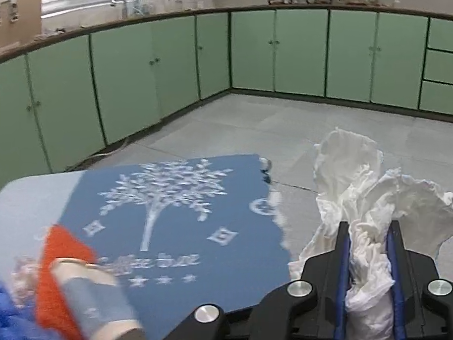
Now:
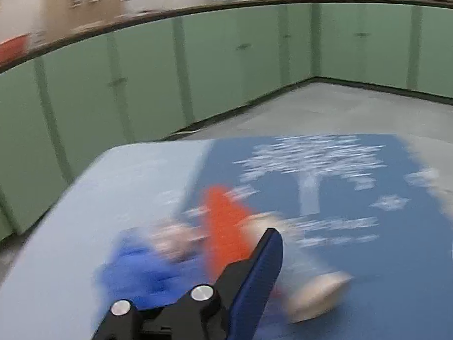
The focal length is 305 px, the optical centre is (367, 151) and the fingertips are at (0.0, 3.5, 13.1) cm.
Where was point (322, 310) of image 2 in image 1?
out of view
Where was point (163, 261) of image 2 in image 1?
[16, 299]
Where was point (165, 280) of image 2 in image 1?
[9, 317]
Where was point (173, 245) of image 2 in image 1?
[29, 283]
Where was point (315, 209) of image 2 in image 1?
[146, 246]
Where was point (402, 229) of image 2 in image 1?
[225, 267]
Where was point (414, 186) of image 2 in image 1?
[259, 214]
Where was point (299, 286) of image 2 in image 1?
[93, 333]
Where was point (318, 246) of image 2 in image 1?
[139, 287]
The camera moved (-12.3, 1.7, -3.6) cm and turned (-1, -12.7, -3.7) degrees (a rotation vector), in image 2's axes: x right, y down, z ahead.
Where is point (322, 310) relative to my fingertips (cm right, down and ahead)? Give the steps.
In image 1: out of view, so can't triangulate
Depth ≈ 21.9 cm
Right of the camera ≈ -3.5 cm
Down from the camera ≈ 12.7 cm
From the fingertips = (right, down, depth) - fingertips = (-3.5, 12.7, 21.9) - (0.0, 3.5, 13.1) = (-3.5, 9.2, 8.8) cm
If I closed now, would that point be between the fingertips? no
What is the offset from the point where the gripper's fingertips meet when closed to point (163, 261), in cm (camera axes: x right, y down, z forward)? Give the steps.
In image 1: (16, 299)
Lens distortion: too large to triangulate
Depth ≈ 17.1 cm
Right of the camera ≈ -14.5 cm
Down from the camera ≈ 7.9 cm
From the fingertips = (right, down, depth) - fingertips = (-14.5, 7.9, 17.1) - (0.0, 3.5, 13.1) = (-14.5, 4.4, 4.0) cm
If I closed now, would that point be between the fingertips? no
